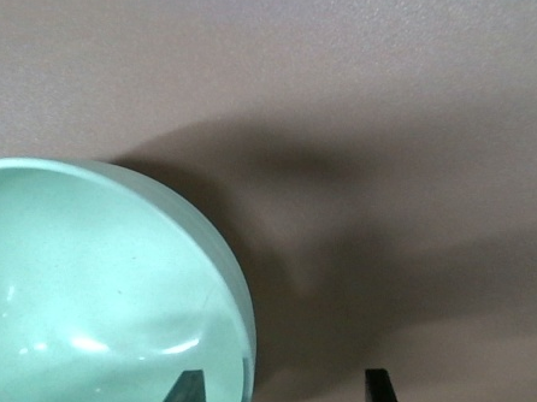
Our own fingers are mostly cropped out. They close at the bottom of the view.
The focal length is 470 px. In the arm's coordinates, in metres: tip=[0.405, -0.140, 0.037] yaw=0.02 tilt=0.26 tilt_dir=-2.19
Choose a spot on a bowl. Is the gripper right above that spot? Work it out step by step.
Bowl: at (84, 284)
Where the gripper would land: (306, 321)
Gap right in the image ≈ -0.104 m
Gap up in the image ≈ 0.013 m
Image right, in the arm's axes = (cos(yaw), sin(yaw)) = (cos(0.02), sin(0.02)) = (1.000, 0.020)
Image up, in the arm's axes = (-sin(yaw), cos(yaw)) = (-0.020, 1.000)
Move = gap right · image right + gap up · image up = -0.104 · (1.000, 0.020) + 0.013 · (-0.020, 1.000) = (-0.104, 0.011) m
Goal = tip + move = (0.405, -0.140) + (-0.104, 0.011) = (0.301, -0.129) m
Distance to move = √((-0.104)² + 0.011²) = 0.105 m
Lined up (within 0.02 m)? 0.105 ≥ 0.02, so no
